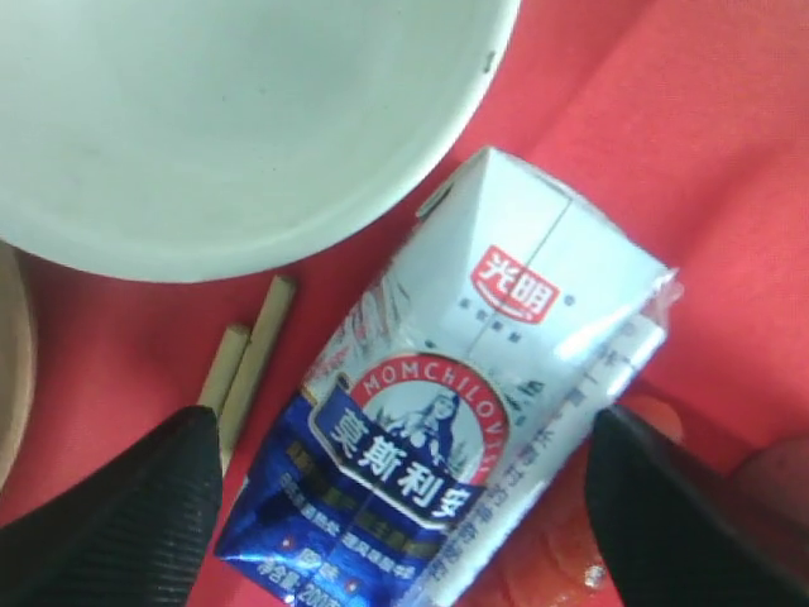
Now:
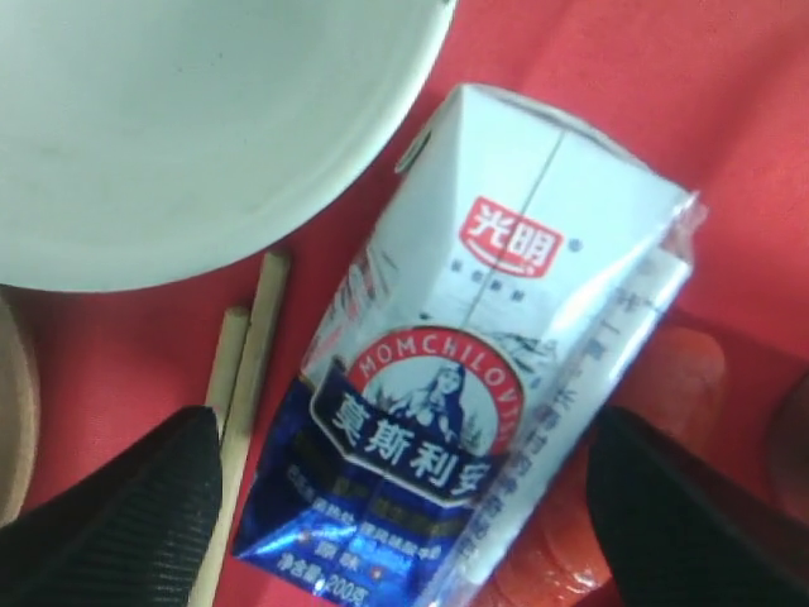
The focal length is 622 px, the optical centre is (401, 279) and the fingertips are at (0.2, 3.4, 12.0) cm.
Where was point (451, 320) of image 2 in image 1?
[454, 352]
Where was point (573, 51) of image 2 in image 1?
[574, 136]
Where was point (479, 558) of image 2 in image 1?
[448, 582]
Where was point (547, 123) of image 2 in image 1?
[557, 191]
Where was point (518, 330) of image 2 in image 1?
[511, 369]
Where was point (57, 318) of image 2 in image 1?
[62, 309]
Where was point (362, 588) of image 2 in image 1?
[335, 600]
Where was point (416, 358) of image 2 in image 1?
[417, 382]
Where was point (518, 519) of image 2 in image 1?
[488, 549]
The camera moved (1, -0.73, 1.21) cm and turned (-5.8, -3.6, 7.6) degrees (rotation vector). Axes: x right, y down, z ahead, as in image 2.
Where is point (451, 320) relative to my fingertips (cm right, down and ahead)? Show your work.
In image 1: (454, 352)
Lens distortion: small
Corrected for the turn = (454, 352) rotated by (5.8, 3.6, -7.6) degrees = (498, 279)
Shift in x = 498 - 451 = 47 px
Pixels from centre = 498 - 401 = 97 px
Depth = (focal length * move right - pixels from centre * move ahead) / shift = (622 * 1 - 97 * 1.21) / 47 = (622 - 117.37) / 47 = 504.63 / 47 = 10.7 cm
Right of the camera = (x - centre x) * depth / focal length = (451 - 401) * 10.7 / 622 = 0.9 cm
Down from the camera = (y - centre y) * depth / focal length = (320 - 279) * 10.7 / 622 = 0.7 cm
Offset = (right, down, depth) - fingertips = (0.9, 0.7, 10.7) - (0.2, 3.4, 12.0) = (0.7, -2.7, -1.3) cm
Is that point where the fingertips would close? no
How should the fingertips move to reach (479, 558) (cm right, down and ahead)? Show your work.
In image 1: (448, 582)
Lens distortion: small
Corrected for the turn = (448, 582) rotated by (5.8, 3.6, -7.6) degrees = (519, 499)
Shift in y = 499 - 558 = -59 px
Pixels from centre = 499 - 279 = 220 px
Depth = (focal length * move down - pixels from centre * move ahead) / shift = (622 * (-0.73) - 220 * 1.21) / (-59) = (-454.06 - 266.2) / (-59) = -720.26 / (-59) = 12.2 cm
Right of the camera = (x - centre x) * depth / focal length = (479 - 401) * 12.2 / 622 = 1.5 cm
Down from the camera = (y - centre y) * depth / focal length = (558 - 279) * 12.2 / 622 = 5.5 cm
Offset = (right, down, depth) - fingertips = (1.5, 5.5, 12.2) - (0.2, 3.4, 12.0) = (1.3, 2.1, 0.2) cm
Is that point where the fingertips would close? no
